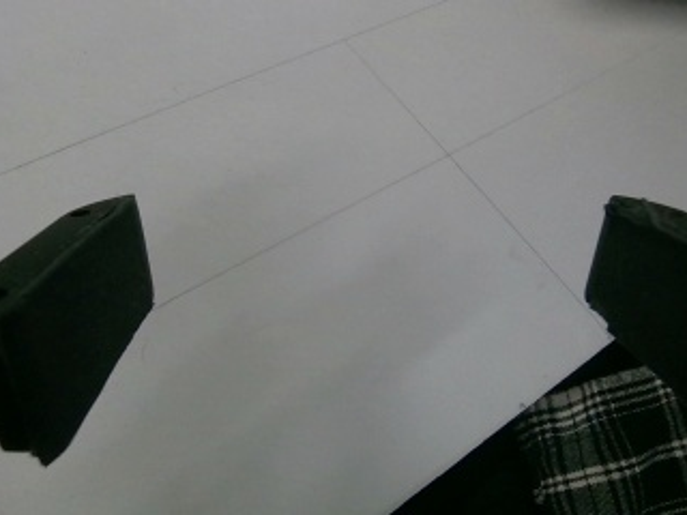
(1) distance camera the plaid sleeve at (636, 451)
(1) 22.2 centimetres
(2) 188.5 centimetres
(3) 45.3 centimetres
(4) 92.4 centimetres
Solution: (1)
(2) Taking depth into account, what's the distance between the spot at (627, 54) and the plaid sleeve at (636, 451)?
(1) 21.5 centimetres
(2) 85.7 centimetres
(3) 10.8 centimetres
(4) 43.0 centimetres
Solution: (1)
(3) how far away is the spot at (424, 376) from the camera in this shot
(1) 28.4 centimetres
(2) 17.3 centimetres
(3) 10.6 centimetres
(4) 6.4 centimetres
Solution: (2)
